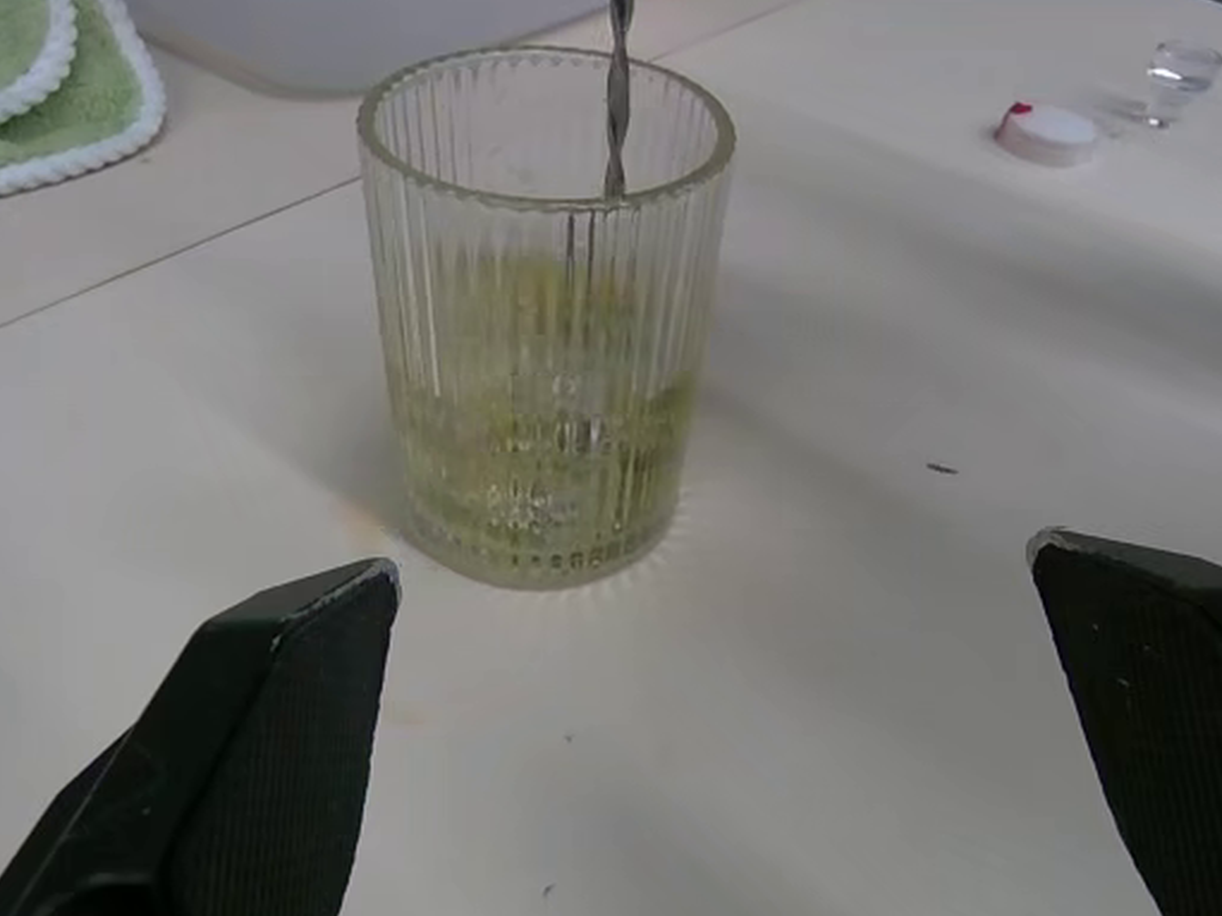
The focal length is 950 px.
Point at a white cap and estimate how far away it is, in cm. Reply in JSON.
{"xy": [1041, 132], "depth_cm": 39.2}
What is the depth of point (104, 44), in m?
0.350
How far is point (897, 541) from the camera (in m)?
0.228
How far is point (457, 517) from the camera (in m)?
0.206
